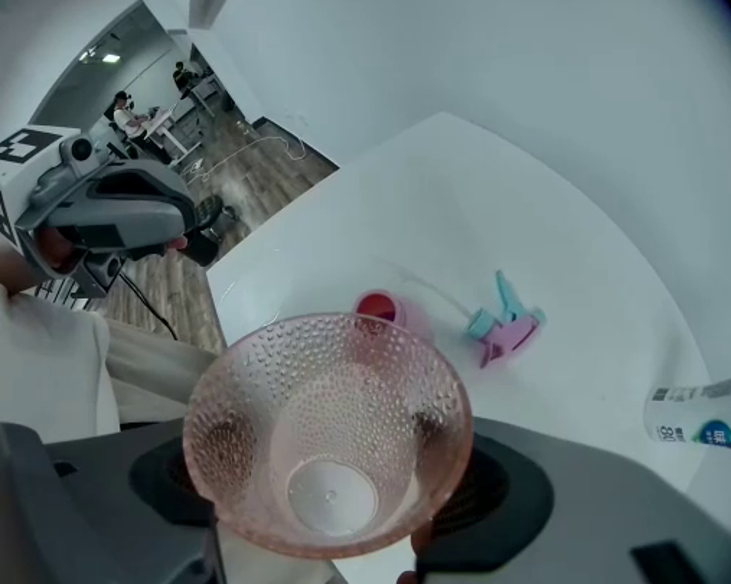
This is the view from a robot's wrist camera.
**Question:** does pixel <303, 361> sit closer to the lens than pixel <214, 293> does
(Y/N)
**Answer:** Y.

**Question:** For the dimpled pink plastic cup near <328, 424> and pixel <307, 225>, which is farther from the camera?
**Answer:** Pixel <307, 225>.

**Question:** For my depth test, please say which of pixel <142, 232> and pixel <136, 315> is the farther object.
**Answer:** Pixel <136, 315>.

